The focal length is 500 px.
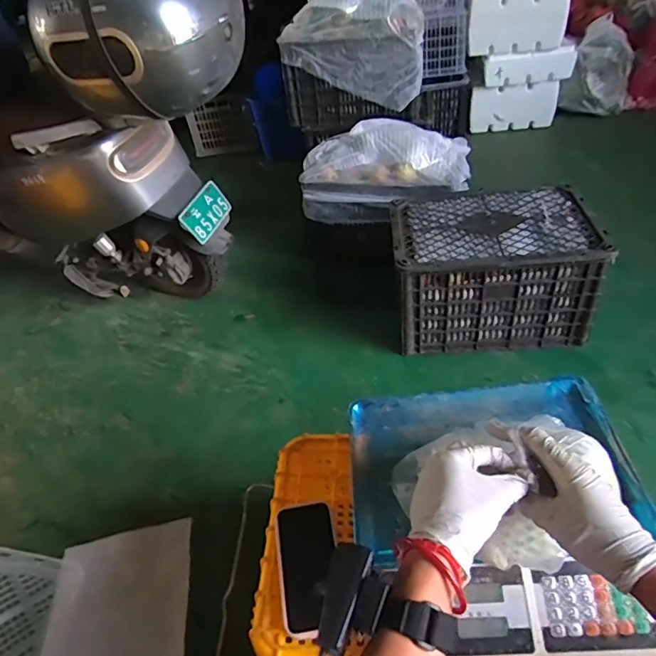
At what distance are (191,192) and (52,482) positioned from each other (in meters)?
0.799

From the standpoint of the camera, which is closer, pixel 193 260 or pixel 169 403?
pixel 169 403

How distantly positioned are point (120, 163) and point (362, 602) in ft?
3.772

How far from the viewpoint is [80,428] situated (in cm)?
129.7

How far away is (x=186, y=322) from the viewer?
1576mm

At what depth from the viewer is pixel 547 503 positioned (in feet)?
1.395

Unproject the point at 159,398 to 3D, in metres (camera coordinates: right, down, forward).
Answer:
(-0.459, 0.192, 1.355)

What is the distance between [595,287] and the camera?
3.926 feet

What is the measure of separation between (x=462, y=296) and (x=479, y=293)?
0.043m

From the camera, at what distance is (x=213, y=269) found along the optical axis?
1.544 metres

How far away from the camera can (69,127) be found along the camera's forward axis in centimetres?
110.3

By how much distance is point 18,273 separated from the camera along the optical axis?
1897 millimetres

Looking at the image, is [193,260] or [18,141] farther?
[193,260]

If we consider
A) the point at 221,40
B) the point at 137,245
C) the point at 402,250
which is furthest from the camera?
the point at 137,245

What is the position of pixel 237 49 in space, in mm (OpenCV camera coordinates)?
(-187, -573, 1025)

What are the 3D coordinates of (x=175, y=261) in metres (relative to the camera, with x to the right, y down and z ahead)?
(-0.447, -0.195, 1.461)

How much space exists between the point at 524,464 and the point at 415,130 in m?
1.381

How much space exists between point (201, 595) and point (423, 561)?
0.729 metres

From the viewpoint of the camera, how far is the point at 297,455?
0.800 meters

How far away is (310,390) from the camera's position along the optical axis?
4.253 ft

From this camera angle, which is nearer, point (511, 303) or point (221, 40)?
point (221, 40)

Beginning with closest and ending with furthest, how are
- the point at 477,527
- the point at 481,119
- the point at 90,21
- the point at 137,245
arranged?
the point at 477,527
the point at 90,21
the point at 137,245
the point at 481,119

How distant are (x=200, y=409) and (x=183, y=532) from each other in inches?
13.72
